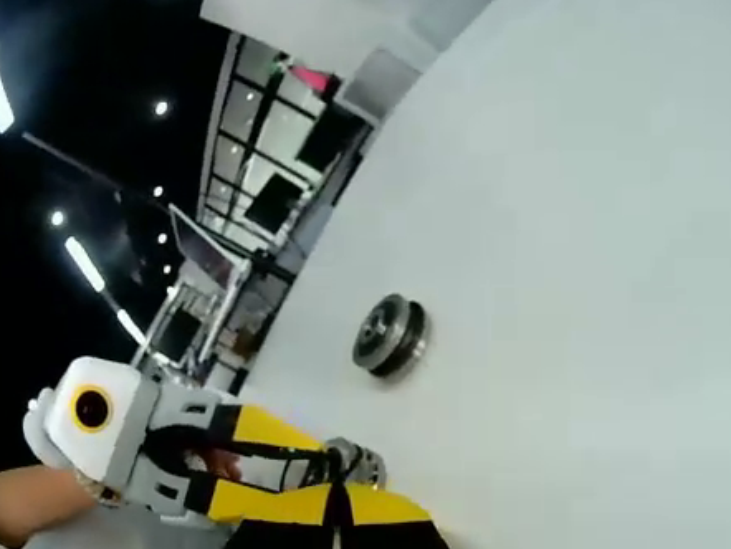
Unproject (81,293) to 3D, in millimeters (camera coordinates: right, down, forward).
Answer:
(-3170, 116, 2985)

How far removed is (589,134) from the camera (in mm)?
130

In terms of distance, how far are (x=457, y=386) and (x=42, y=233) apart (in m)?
3.415

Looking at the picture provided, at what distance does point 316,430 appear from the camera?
210 mm

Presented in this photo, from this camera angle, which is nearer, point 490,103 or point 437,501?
point 437,501

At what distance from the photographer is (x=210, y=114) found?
3577 millimetres

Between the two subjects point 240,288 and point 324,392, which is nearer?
point 324,392

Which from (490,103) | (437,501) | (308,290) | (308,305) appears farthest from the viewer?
(308,290)

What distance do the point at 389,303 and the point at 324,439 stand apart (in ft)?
0.308

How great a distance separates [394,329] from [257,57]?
3792mm

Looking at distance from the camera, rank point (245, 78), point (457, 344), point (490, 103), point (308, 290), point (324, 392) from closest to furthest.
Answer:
point (457, 344)
point (324, 392)
point (490, 103)
point (308, 290)
point (245, 78)

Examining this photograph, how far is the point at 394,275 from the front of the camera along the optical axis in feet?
0.819

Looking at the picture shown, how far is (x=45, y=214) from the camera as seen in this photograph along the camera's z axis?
1.978 meters

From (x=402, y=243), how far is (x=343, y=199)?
58.3 cm

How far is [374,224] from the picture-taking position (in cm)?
39.2

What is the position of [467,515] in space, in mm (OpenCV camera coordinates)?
(32, 70, 83)

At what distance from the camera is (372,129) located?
2.419 m

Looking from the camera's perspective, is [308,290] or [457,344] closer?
[457,344]

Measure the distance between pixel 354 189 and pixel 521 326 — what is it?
0.660 m

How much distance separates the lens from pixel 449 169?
274mm

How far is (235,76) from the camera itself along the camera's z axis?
319.0cm

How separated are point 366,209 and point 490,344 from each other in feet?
1.280

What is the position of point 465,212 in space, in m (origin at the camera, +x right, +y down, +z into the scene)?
(0.061, -0.038, 0.205)
